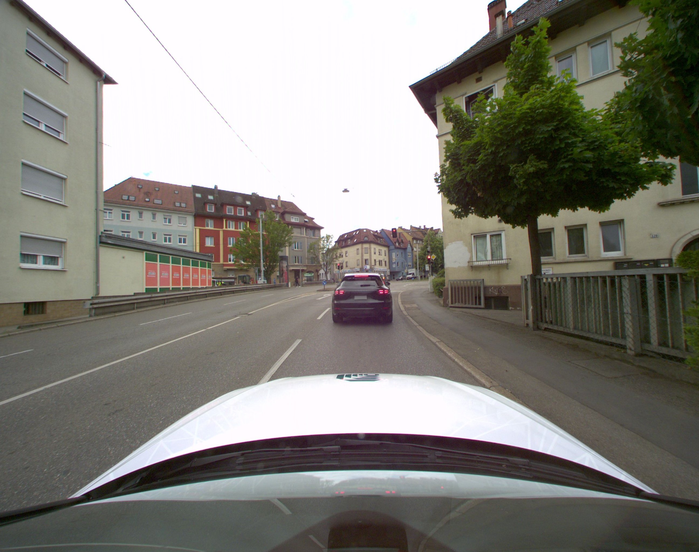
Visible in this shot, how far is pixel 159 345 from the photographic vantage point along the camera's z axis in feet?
19.8

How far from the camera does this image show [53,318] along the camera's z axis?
11313mm

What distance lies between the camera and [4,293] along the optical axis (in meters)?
9.73

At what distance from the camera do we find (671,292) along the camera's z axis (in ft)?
10.8

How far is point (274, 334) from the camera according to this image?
714 cm

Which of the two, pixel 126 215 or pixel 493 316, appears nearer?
pixel 493 316

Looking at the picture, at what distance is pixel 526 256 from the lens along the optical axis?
961 cm

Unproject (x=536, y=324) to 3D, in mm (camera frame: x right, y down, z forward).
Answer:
(3949, 1077, 5678)

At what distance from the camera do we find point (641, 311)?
12.1ft

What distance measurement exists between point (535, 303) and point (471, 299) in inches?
192

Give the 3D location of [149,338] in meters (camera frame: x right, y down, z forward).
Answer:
(-5.41, 1.66, 6.91)

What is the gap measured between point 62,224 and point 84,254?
1.58m

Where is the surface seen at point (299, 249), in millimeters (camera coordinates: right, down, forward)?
(-12622, -5643, 59897)

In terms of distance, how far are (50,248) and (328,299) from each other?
42.5ft

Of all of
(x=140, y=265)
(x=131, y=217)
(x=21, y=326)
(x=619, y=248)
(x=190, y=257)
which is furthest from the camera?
(x=131, y=217)

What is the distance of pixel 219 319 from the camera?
32.7 feet

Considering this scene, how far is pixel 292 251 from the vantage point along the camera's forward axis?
58.7 m

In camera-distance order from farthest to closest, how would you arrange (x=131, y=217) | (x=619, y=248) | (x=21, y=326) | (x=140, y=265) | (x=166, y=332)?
(x=131, y=217)
(x=140, y=265)
(x=21, y=326)
(x=619, y=248)
(x=166, y=332)

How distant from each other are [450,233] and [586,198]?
20.4 feet

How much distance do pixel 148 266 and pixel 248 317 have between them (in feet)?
37.4

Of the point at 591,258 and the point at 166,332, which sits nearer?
the point at 166,332

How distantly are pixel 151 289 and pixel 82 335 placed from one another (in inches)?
407

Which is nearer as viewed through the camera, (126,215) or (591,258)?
(591,258)
